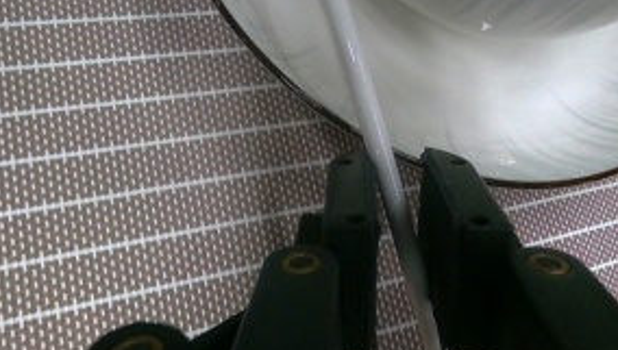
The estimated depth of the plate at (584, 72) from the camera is 15.6 centimetres.
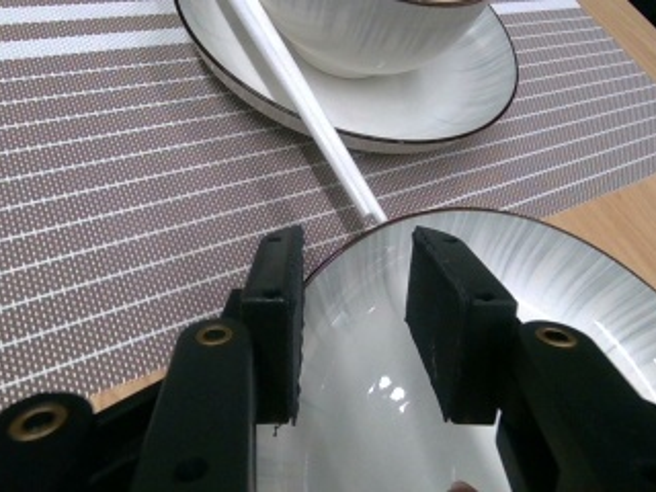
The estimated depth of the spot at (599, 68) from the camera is 32.9 centimetres.
